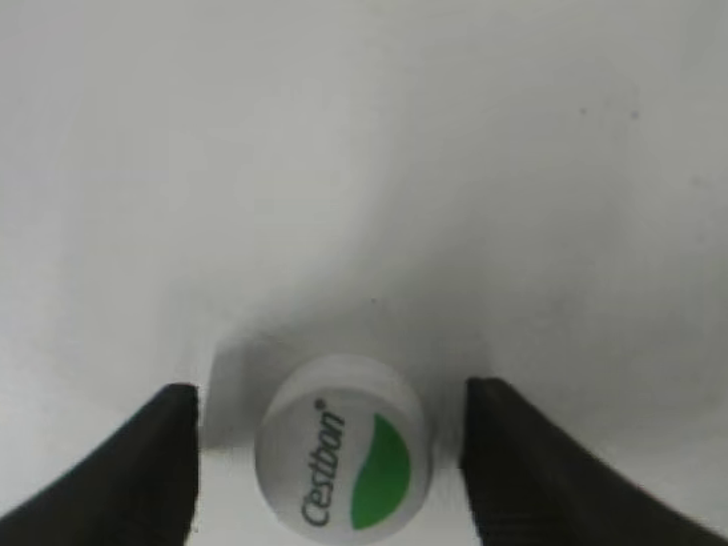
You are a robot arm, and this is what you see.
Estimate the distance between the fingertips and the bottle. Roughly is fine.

Approximately 11 millimeters

